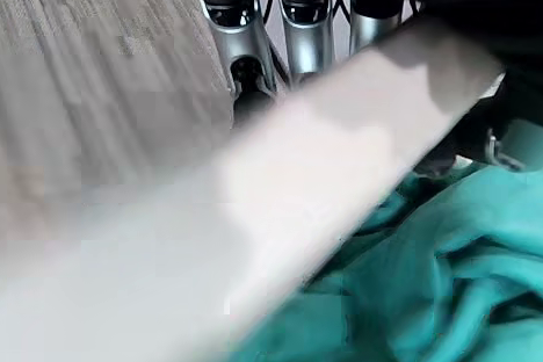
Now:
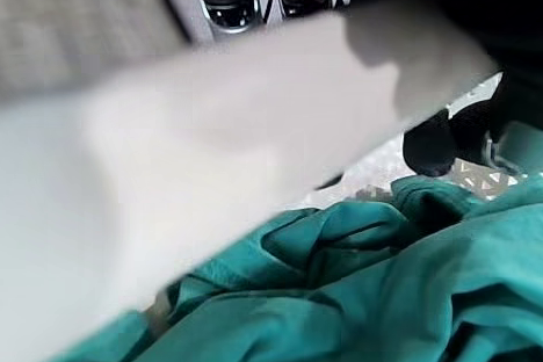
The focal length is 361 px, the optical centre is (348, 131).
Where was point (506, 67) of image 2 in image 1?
on the gripper
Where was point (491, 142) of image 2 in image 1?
on the gripper
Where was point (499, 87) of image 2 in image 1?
on the gripper
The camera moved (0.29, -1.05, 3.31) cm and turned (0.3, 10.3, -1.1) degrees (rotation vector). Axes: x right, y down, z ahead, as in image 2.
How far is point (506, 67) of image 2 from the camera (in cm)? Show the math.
Same point in image 1: it moves with the camera, so can't triangulate
Depth ~ 7.5 cm
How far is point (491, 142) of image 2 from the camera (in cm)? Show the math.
Same point in image 1: it moves with the camera, so can't triangulate
Depth ~ 9.3 cm
